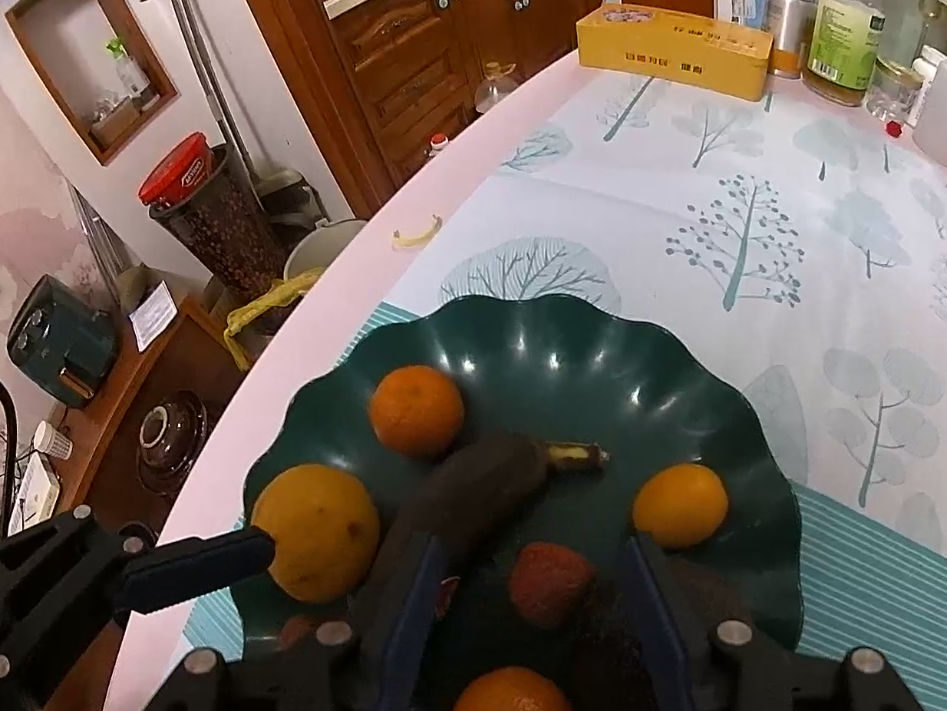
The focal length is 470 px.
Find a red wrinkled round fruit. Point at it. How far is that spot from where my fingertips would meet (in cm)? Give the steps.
Where the fingertips would meet: at (536, 549), depth ≈ 12.9 cm
Red wrinkled round fruit: at (549, 580), depth ≈ 15.3 cm
Ahead = object depth − fingertip depth = 15.3 − 12.9 = 2.4 cm
Right of the fingertips ≈ 0.5 cm
Down from the fingertips ≈ 1.8 cm
Distance = √(ahead² + right² + down²) = √(2.4² + 0.5² + 1.8²) = 3.0 cm
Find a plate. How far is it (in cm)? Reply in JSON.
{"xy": [553, 368], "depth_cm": 20.9}
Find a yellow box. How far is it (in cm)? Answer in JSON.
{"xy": [720, 56], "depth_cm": 29.2}
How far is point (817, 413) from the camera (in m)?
0.199
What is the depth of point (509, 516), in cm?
17.5
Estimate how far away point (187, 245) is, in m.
0.854
